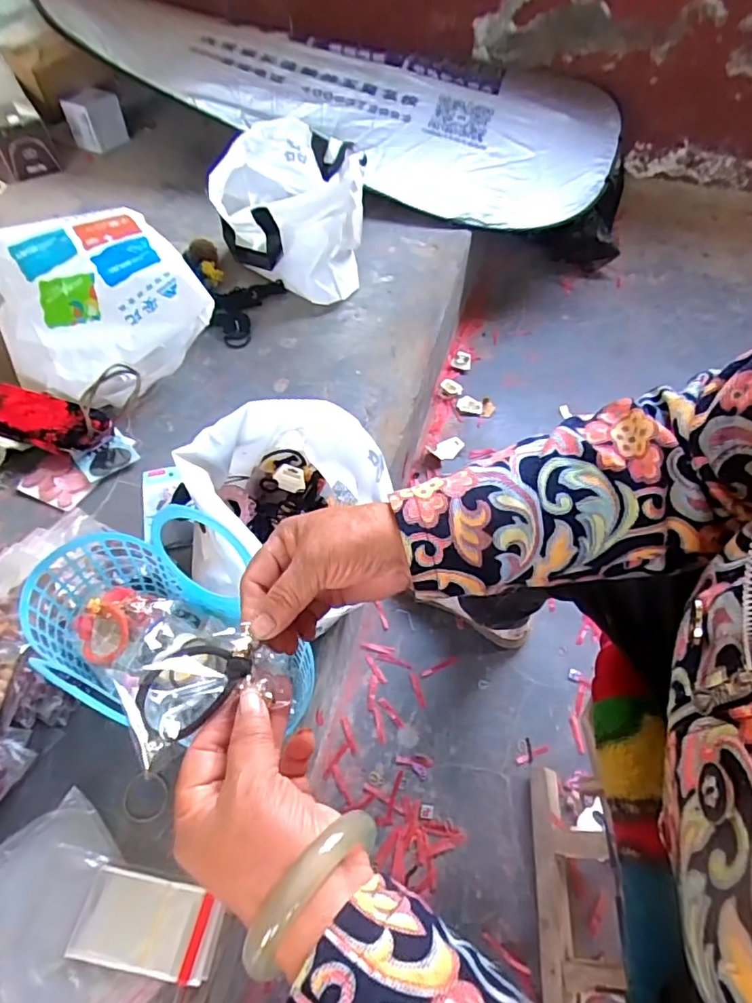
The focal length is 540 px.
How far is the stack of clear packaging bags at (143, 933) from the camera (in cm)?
47.1
